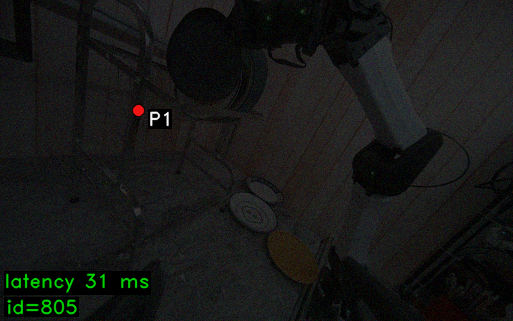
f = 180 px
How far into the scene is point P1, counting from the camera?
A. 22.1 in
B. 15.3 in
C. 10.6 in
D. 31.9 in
C

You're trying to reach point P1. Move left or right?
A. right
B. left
B

